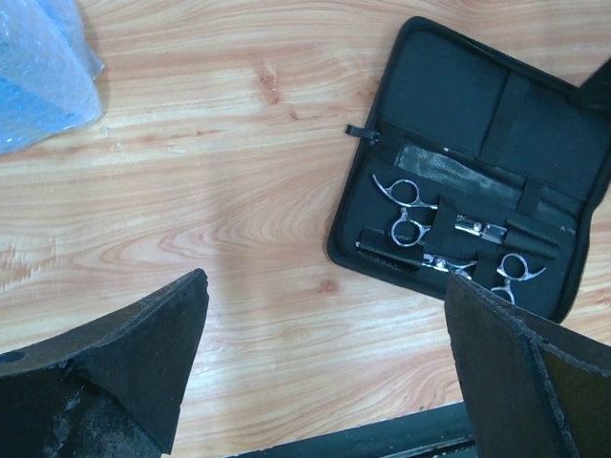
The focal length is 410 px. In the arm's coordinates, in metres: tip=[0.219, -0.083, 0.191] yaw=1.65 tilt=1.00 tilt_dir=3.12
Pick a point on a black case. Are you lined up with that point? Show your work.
Black case: at (477, 131)
Spot straight below the gripper: (291, 278)
Error right in the image ≈ 0.158 m
Error up in the image ≈ 0.128 m
Image right, in the arm's axes = (cos(yaw), sin(yaw)) = (cos(1.65), sin(1.65)) = (-0.079, 0.997)
Image up, in the arm's axes = (-sin(yaw), cos(yaw)) = (-0.997, -0.079)
Move = error right * image right + error up * image up = 0.158 * (-0.079, 0.997) + 0.128 * (-0.997, -0.079) = (-0.140, 0.147) m
New position = tip + move = (0.219, -0.083) + (-0.140, 0.147) = (0.079, 0.064) m
Length of the move = sqrt((-0.140)^2 + 0.147^2) = 0.203 m
Lined up (within 0.02 m)? 0.203 >= 0.02, so no
